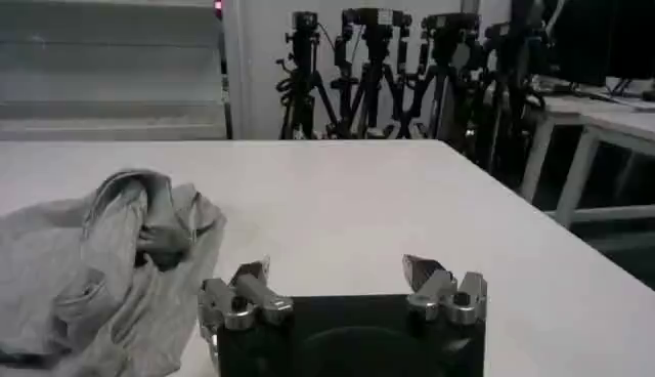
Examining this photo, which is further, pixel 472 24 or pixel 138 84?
pixel 138 84

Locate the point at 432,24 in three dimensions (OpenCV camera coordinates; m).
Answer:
(0.379, -0.640, 1.264)

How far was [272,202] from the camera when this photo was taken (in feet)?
1.472

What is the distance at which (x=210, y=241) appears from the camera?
13.70 inches

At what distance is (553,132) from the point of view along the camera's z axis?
1457mm

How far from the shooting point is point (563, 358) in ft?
0.784

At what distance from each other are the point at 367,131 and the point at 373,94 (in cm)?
13.7

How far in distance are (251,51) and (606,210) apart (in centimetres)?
173.9

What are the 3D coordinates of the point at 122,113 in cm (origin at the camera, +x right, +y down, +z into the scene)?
(-71.3, -27.8, 114.4)

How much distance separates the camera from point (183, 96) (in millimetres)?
1350

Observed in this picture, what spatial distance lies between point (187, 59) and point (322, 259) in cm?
125.1

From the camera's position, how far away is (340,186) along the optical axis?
1.644 ft

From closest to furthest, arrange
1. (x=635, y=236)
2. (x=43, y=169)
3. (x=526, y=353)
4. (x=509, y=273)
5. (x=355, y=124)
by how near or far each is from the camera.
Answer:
(x=526, y=353)
(x=509, y=273)
(x=43, y=169)
(x=355, y=124)
(x=635, y=236)

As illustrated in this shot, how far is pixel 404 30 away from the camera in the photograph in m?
1.265

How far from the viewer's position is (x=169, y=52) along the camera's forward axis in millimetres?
1281

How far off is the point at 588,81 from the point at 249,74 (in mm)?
1370

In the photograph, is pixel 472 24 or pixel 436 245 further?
pixel 472 24
